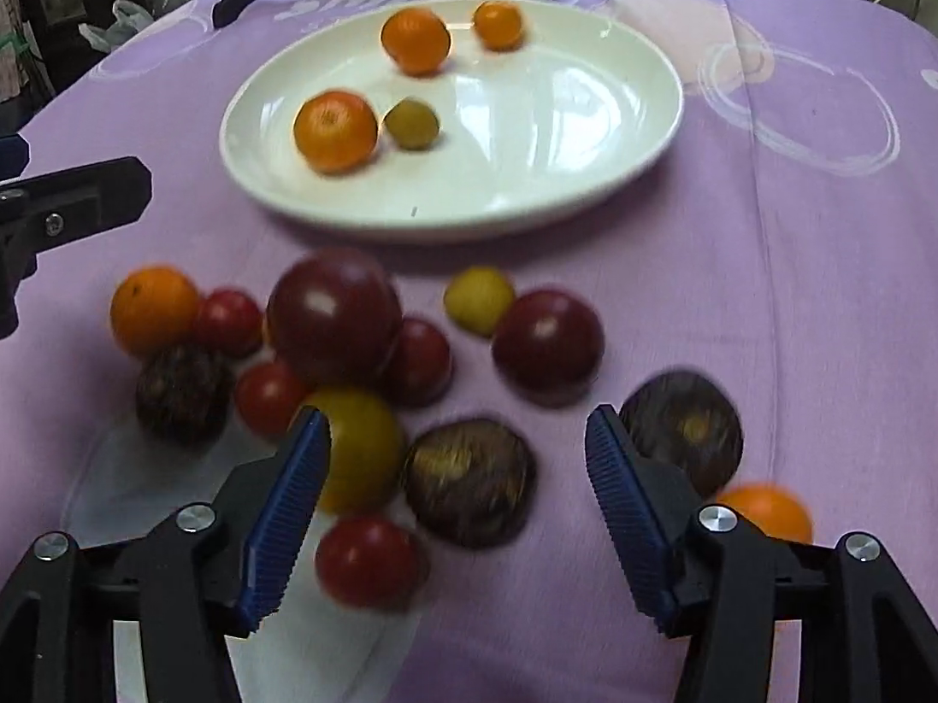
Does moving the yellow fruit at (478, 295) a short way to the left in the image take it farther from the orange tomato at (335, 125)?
no
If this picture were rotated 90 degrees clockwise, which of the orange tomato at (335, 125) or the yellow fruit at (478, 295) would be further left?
the yellow fruit
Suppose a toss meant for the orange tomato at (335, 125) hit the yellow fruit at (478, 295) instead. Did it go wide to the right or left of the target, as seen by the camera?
right
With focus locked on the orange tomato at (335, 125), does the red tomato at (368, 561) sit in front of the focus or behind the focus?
in front of the focus
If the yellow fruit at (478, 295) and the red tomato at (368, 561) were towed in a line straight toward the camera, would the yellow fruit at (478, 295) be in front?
no
